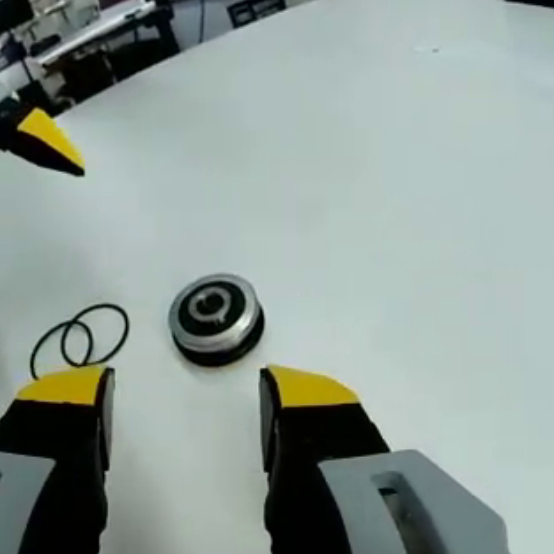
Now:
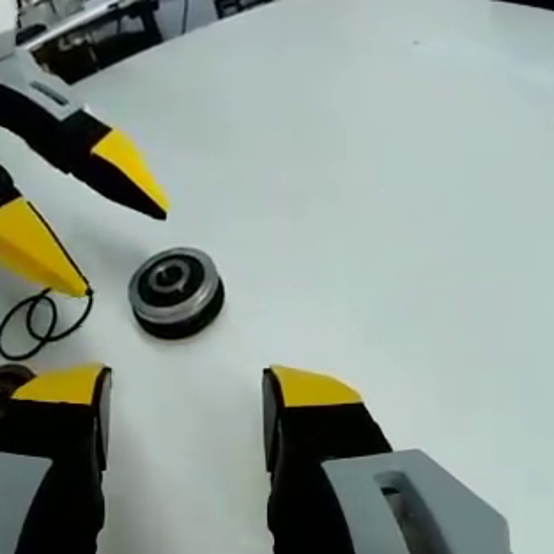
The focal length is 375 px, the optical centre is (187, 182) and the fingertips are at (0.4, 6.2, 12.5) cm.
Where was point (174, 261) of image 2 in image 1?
[214, 288]
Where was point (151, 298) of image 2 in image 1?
[192, 326]
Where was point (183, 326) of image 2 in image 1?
[224, 354]
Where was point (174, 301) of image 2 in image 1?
[216, 330]
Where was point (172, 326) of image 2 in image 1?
[214, 355]
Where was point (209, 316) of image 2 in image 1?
[250, 344]
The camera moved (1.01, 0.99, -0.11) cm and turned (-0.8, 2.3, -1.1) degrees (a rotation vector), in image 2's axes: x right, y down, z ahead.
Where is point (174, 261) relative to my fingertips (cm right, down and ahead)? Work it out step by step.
In image 1: (214, 288)
Lens distortion: small
Corrected for the turn = (214, 288) rotated by (0.8, -2.3, 1.1) degrees = (197, 283)
Parallax in x = 197 - 174 = 23 px
Pixels from centre = 197 - 187 = 10 px
Depth = (focal length · move right - pixels from centre · move ahead) / parallax = (375 · 1.01 - 10 · (-0.11)) / 23 = (378.75 - (-1.1)) / 23 = 379.85 / 23 = 16.5 cm
Right of the camera = (x - centre x) · depth / focal length = (174 - 187) · 16.5 / 375 = -0.6 cm
Down from the camera = (y - centre y) · depth / focal length = (261 - 182) · 16.5 / 375 = 3.5 cm
Offset = (right, down, depth) - fingertips = (-0.6, 3.5, 16.5) - (0.4, 6.2, 12.5) = (-1.0, -2.7, 4.0) cm
Between the fingers? no
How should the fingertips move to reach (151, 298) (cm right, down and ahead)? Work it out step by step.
In image 1: (192, 326)
Lens distortion: too large to triangulate
Depth ≈ 15.7 cm
Right of the camera ≈ -1.6 cm
Down from the camera ≈ 5.0 cm
Offset = (right, down, depth) - fingertips = (-1.6, 5.0, 15.7) - (0.4, 6.2, 12.5) = (-2.0, -1.2, 3.2) cm
Between the fingers? no
